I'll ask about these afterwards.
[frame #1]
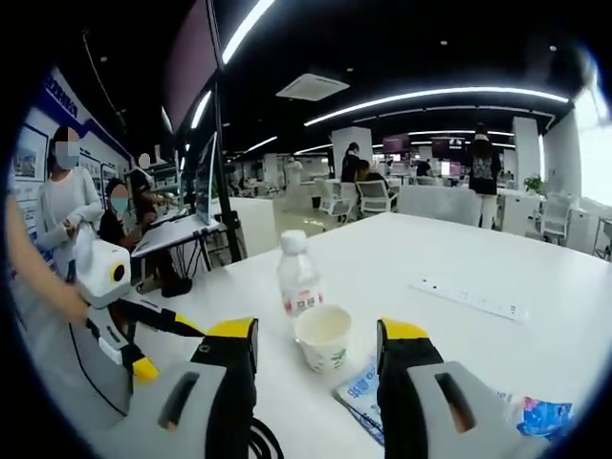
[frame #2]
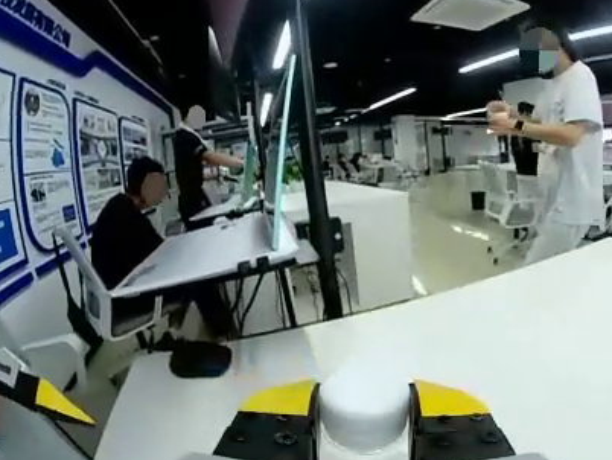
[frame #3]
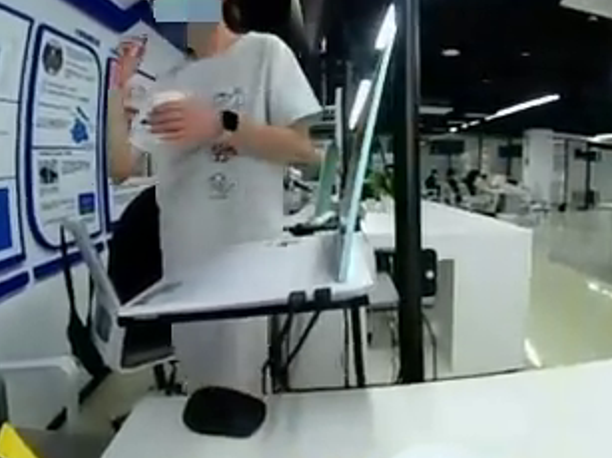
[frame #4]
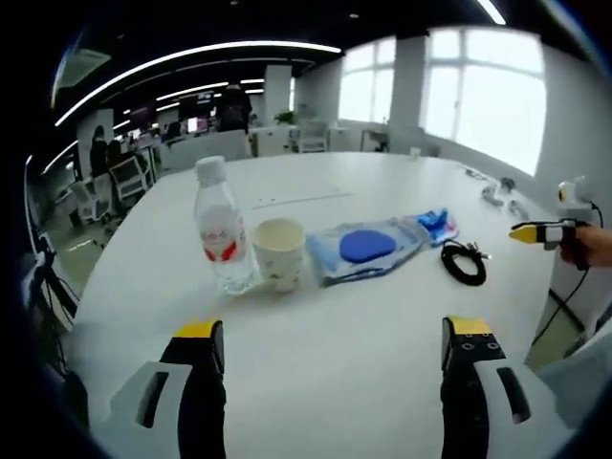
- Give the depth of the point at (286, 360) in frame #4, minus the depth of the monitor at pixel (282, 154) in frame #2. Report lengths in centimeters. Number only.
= -19.2
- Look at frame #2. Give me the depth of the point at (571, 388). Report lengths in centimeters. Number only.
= 22.7
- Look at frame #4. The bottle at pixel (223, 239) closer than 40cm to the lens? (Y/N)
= Y.
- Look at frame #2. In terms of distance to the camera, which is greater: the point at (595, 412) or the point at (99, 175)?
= point at (99, 175)
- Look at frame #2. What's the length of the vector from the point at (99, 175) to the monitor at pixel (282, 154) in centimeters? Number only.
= 289.9
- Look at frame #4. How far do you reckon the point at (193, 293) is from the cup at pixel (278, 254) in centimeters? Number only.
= 15.8
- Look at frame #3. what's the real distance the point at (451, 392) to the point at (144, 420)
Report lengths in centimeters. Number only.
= 37.0
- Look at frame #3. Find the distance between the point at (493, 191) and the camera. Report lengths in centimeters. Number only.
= 485.6
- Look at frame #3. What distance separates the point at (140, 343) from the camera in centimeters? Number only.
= 144.0
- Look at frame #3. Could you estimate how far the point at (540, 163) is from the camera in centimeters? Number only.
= 455.6
